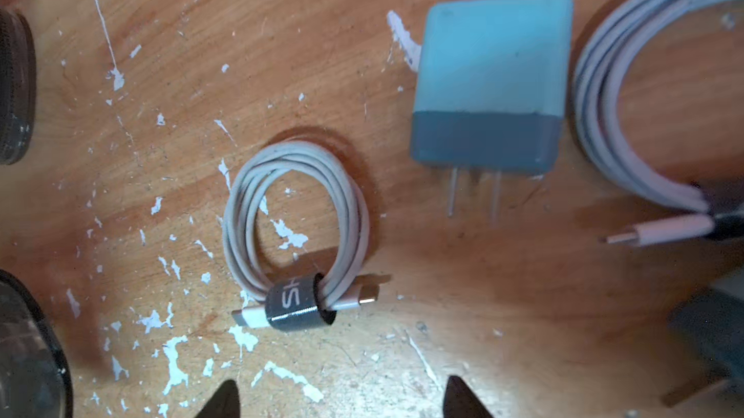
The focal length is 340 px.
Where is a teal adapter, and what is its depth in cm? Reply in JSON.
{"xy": [490, 78], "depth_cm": 10.0}
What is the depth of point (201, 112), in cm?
17.9
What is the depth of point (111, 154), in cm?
21.0
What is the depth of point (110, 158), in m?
0.21
